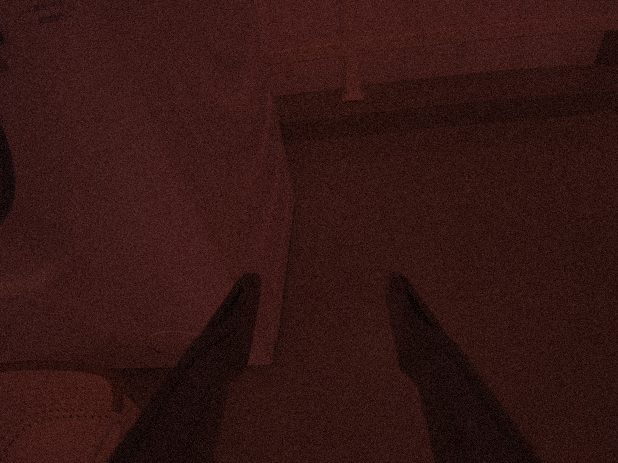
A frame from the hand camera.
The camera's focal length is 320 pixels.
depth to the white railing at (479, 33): 39 inches
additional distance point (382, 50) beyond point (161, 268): 29 inches
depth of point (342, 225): 29 inches
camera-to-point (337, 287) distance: 24 inches
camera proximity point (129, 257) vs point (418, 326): point (418, 326)
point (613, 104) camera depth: 37 inches
